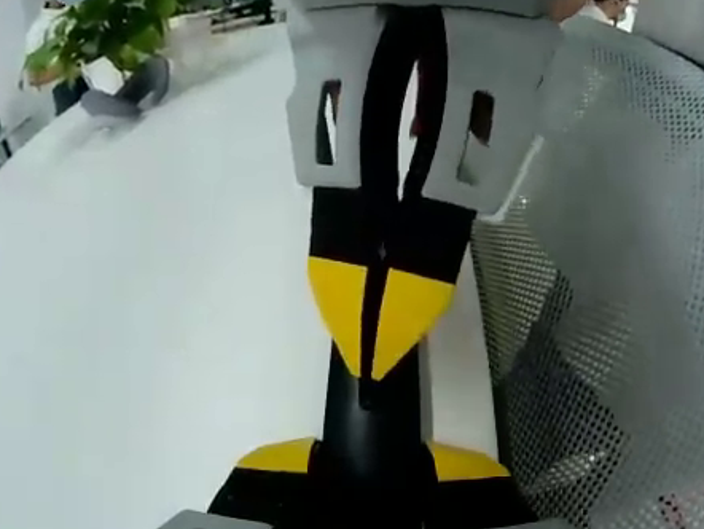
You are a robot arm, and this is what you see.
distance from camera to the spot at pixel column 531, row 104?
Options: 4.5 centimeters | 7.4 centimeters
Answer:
7.4 centimeters
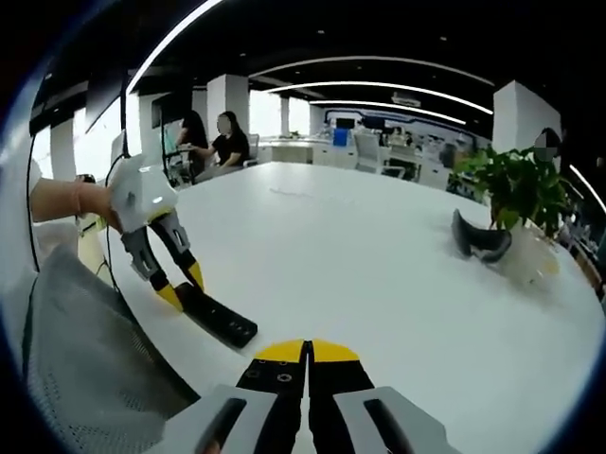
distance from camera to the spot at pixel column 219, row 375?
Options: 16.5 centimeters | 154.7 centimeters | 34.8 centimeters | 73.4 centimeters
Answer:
16.5 centimeters
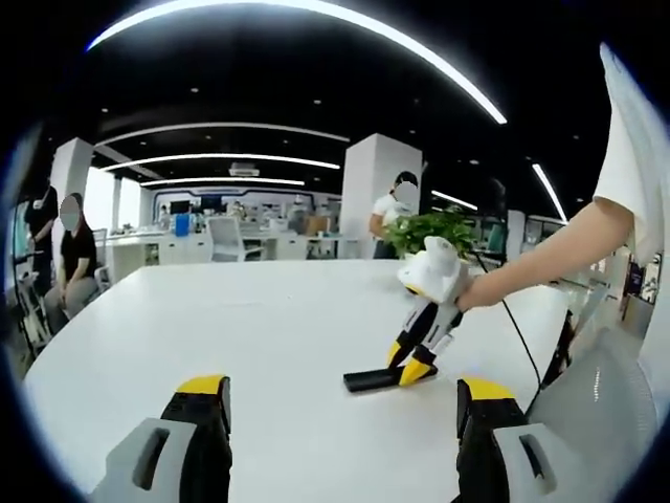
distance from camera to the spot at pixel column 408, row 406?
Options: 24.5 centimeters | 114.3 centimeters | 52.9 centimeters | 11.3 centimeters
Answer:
24.5 centimeters
